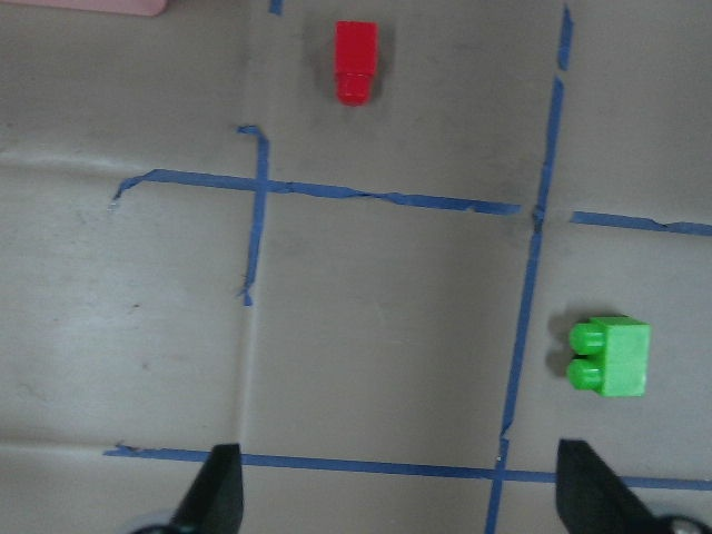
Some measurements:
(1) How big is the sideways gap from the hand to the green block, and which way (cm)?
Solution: 19.8 cm right
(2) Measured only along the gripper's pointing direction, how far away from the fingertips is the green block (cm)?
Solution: Around 26.6 cm
